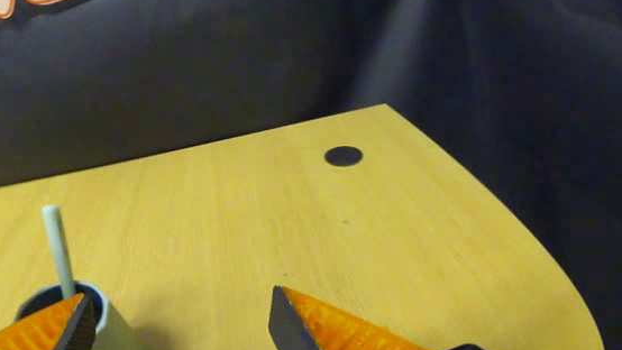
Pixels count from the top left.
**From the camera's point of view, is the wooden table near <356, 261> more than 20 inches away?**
No

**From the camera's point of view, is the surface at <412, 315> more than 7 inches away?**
Yes

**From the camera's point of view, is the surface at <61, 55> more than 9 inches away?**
Yes

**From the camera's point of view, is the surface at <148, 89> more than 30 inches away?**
No

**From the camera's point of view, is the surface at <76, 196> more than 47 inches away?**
No

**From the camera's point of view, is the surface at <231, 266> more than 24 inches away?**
No

